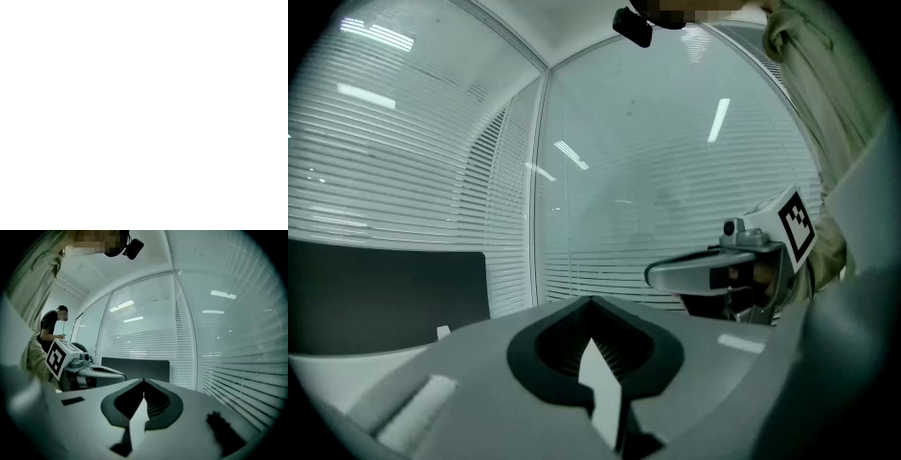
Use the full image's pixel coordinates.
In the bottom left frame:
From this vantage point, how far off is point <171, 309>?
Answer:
Close to 63.6 cm.
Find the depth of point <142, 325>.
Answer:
It's 70.8 cm away.
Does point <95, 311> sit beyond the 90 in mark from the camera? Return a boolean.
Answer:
False
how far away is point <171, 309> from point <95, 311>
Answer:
Estimated: 139.9 cm.
